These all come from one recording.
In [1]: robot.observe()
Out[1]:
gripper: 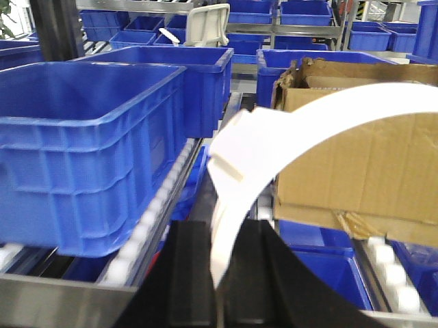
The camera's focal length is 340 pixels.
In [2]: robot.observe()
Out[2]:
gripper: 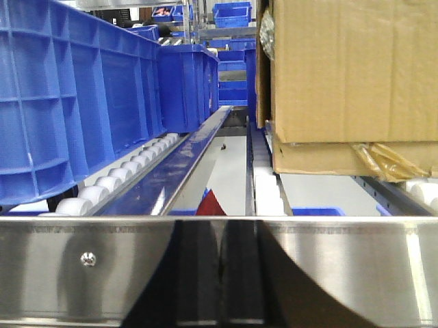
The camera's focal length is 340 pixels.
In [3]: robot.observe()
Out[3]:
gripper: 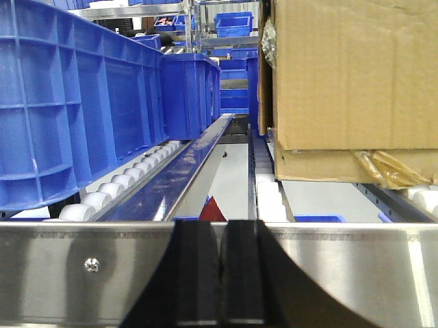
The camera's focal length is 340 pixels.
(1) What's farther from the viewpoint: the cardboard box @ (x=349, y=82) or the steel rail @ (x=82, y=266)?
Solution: cardboard box
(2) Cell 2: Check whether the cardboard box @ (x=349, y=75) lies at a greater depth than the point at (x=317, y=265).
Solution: Yes.
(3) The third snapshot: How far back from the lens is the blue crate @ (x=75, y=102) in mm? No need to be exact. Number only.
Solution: 315
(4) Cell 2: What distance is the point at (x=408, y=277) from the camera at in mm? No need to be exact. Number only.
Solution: 201
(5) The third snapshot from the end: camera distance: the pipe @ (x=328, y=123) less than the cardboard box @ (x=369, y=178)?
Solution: Yes.
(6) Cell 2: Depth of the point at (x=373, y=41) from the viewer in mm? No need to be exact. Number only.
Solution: 312
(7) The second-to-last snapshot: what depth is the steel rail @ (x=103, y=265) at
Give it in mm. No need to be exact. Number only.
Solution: 213
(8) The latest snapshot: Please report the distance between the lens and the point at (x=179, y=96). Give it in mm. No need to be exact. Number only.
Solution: 677
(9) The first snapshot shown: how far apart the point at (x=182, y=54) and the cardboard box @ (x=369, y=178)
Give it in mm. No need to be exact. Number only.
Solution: 883
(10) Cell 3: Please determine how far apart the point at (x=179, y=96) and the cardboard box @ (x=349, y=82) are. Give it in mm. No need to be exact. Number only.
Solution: 409
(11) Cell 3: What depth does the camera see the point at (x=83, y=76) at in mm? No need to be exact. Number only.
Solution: 336
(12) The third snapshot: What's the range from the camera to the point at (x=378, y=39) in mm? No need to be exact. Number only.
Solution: 314
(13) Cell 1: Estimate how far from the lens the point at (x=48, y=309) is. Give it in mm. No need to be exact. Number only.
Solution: 317
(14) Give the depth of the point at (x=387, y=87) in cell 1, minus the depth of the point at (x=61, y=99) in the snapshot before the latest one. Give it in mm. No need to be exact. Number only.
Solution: -192
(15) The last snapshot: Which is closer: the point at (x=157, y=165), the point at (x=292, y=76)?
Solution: point at (x=292, y=76)
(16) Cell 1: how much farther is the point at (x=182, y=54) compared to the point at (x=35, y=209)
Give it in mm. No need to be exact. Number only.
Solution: 800
